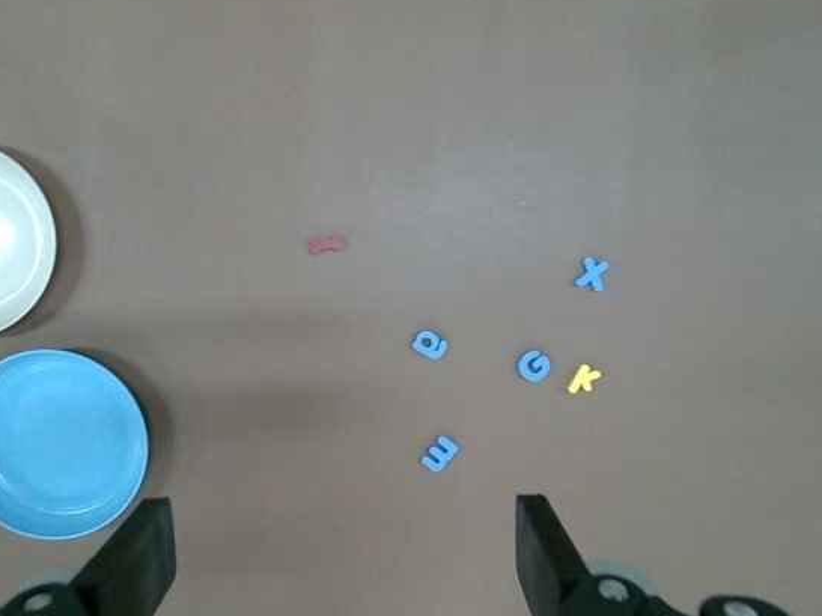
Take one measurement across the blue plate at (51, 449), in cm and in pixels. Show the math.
Physical span ≈ 19.7 cm
Opposite edges: (51, 350), (51, 538)
Span in pixels = 538 − 350 = 188 px
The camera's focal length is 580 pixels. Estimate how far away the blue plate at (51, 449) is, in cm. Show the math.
Depth = focal length × physical span / span in pixels = 580 × 19.7 / 188 = 60.8 cm
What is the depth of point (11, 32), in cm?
58.1
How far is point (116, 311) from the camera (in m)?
0.60
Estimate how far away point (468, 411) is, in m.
0.62
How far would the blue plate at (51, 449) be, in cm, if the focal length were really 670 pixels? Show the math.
Depth = focal length × physical span / span in pixels = 670 × 19.7 / 188 = 70.2 cm
